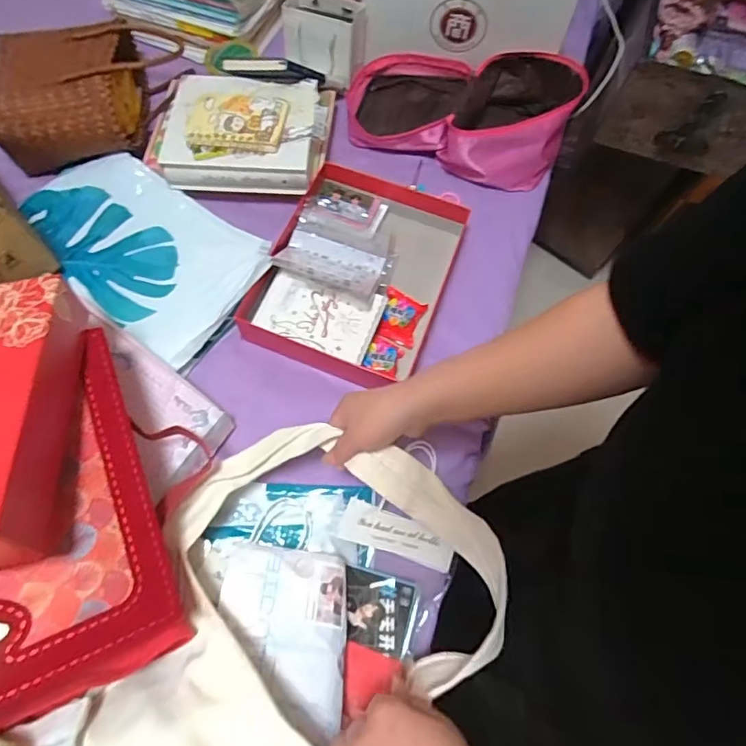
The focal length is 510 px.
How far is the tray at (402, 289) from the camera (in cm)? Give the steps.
Edges: (386, 181), (316, 369)
Real size ≈ 28.4 cm
Size in the image = √((386 − 316)² + (369 − 181)²) = 201 px
Depth = focal length × real size / size in the image = 510 × 28.4 / 201 = 72.1 cm
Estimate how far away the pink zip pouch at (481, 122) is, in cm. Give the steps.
Edges: (346, 98), (584, 98)
Real size ≈ 41.0 cm
Size in the image = 584 − 346 = 238 px
Depth = focal length × real size / size in the image = 510 × 41.0 / 238 = 87.9 cm
